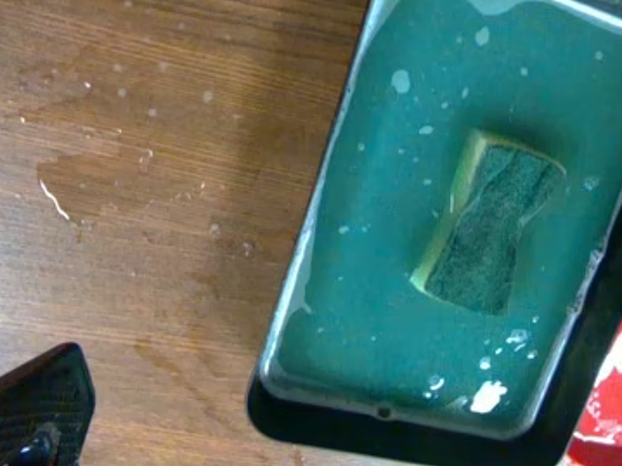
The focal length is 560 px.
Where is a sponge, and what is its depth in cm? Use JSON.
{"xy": [506, 181], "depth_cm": 30.2}
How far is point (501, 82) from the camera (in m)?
0.30
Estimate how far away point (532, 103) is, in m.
0.31
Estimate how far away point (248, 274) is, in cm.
31.2
